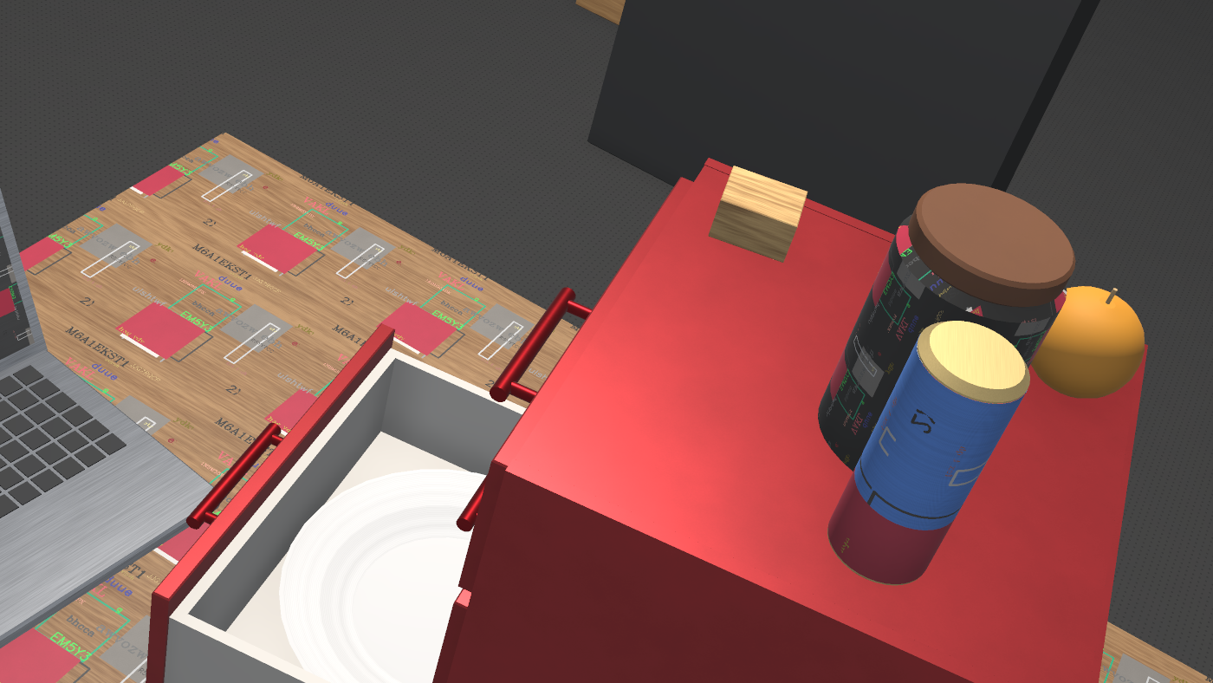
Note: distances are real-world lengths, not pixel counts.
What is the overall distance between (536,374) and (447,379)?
0.586 ft

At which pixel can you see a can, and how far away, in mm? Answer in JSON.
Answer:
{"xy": [927, 451], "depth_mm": 698}

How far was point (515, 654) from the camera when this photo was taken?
83.2 centimetres

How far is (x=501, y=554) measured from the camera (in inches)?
31.16

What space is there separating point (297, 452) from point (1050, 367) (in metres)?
0.508

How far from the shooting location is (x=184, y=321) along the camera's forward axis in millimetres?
1290

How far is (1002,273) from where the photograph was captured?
2.365 feet

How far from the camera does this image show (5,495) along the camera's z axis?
1096 millimetres

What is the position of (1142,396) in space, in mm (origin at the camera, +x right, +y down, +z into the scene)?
(926, 95, 2668)

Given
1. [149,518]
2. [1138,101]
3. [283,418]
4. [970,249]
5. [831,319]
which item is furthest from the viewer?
[1138,101]

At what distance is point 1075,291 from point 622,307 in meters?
0.262

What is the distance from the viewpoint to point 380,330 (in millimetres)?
1170

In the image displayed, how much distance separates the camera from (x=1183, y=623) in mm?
2269

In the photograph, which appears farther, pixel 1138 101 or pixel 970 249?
pixel 1138 101

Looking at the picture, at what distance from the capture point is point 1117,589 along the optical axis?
7.514 ft

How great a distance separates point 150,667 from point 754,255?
467 mm

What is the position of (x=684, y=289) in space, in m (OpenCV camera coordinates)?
(0.045, -0.031, 0.900)

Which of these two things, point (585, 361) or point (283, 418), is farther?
point (283, 418)
